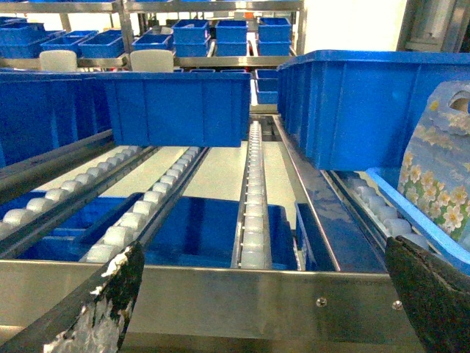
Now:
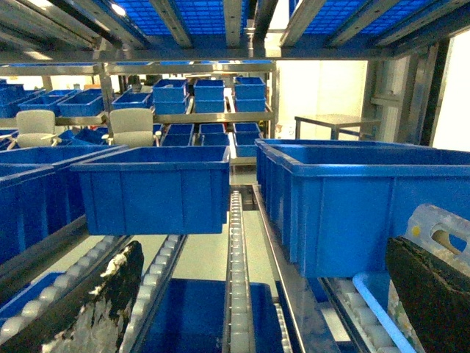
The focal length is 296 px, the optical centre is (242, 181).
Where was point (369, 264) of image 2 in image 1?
[384, 159]
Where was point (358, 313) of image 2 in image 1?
[368, 200]
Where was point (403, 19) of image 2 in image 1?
out of view
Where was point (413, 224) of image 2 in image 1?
[432, 101]
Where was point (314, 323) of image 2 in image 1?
[325, 194]
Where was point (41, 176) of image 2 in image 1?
[69, 79]
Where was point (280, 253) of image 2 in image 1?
[297, 155]
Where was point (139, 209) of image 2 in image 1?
[161, 120]
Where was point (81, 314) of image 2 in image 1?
on the gripper
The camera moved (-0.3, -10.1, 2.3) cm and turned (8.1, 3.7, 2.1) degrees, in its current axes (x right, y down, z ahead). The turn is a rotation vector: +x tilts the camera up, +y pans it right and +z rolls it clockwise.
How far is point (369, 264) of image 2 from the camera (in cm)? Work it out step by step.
Match in image 1: (384, 159)
Lens distortion: small
Corrected for the turn = (384, 159) rotated by (-8.1, -3.7, -2.1) degrees = (361, 196)
Disparity in y = 196 - 264 = -68 px
Pixels from centre = 196 - 181 = 15 px
Depth = (focal length × move down - pixels from centre × move ahead) / disparity = (296 × (-10.1) - 15 × 2.3) / (-68) = (-2989.6 - 34.5) / (-68) = -3024.1 / (-68) = 44.5 cm
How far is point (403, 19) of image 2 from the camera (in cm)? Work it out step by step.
Match in image 1: out of view, so can't triangulate
Depth ≈ 77.5 cm
